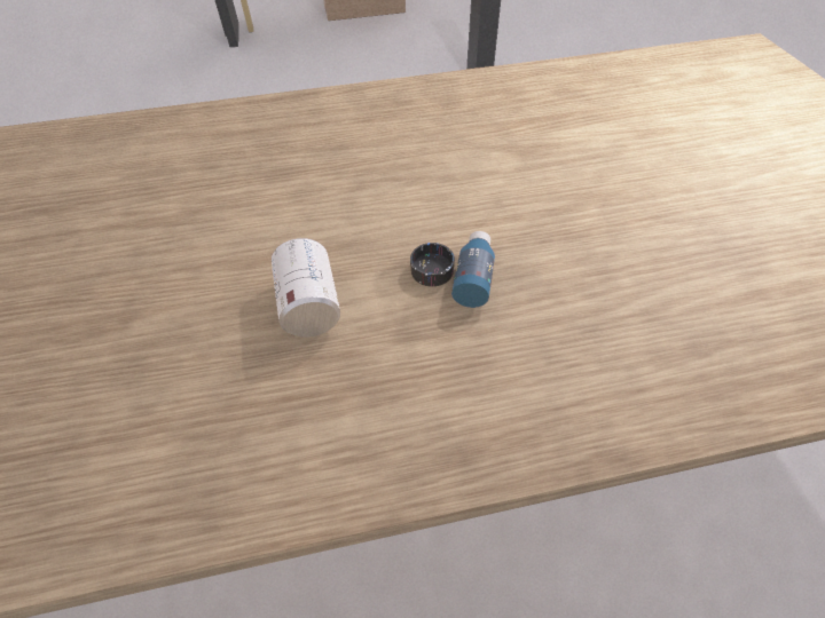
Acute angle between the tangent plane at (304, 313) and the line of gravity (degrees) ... 0
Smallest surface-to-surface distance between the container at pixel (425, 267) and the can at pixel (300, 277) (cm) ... 10.7
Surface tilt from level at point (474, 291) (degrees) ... 89
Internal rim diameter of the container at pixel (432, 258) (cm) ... 5.6
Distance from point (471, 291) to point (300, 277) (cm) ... 21.2
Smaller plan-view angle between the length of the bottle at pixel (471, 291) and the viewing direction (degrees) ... 13
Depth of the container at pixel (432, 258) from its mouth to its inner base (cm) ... 1.9
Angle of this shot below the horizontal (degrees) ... 52
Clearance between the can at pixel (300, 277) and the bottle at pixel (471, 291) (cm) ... 14.4
